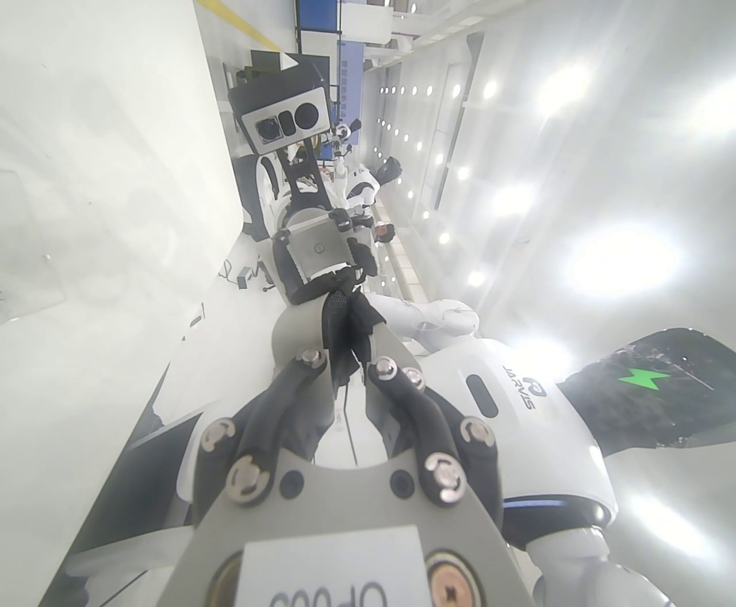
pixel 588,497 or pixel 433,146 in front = pixel 588,497
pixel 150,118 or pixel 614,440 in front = pixel 150,118
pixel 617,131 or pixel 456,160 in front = pixel 617,131
